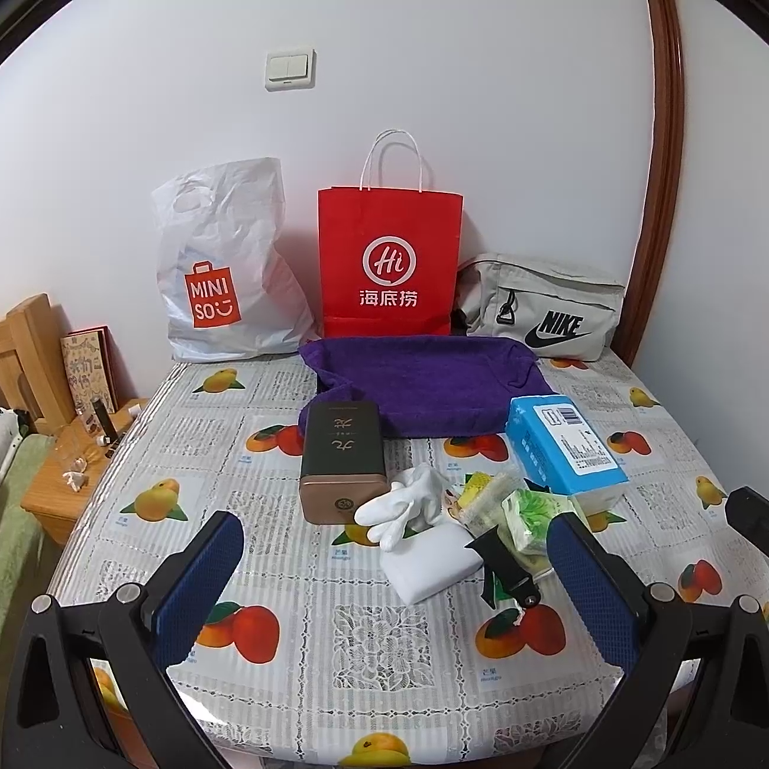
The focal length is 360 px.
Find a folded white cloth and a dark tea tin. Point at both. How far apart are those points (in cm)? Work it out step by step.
Folded white cloth: at (432, 562), depth: about 28.4 cm
Dark tea tin: at (343, 456), depth: about 33.6 cm
Difference across the image: about 11.5 cm
Depth difference = 33.6 - 28.4 = 5.2 cm
Distance = sqrt(difference across the image^2 + depth difference^2) = sqrt(11.5^2 + 5.2^2) = 12.6 cm
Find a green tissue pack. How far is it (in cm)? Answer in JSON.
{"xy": [533, 515], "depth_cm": 27.2}
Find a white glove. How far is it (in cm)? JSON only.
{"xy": [403, 509], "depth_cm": 31.1}
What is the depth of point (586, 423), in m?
0.405
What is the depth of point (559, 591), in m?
0.291
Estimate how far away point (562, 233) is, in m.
0.655
